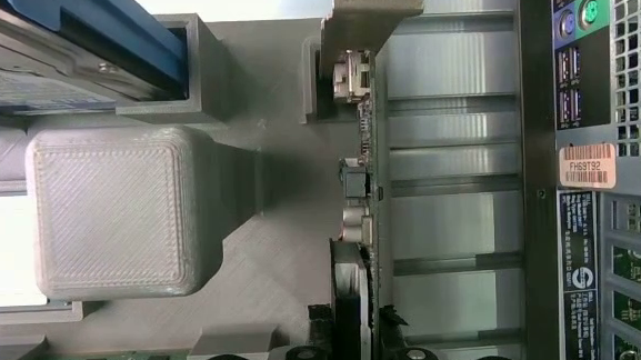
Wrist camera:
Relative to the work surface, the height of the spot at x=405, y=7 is 12.3cm.
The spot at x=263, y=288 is 0.0cm above the work surface.
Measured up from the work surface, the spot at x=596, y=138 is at 4.8cm.
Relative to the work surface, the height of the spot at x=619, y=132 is 6.1cm.
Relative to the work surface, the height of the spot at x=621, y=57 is 6.3cm.
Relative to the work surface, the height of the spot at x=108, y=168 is 14.2cm.
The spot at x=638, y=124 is 7.1cm above the work surface.
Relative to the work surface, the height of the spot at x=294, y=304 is 0.0cm.
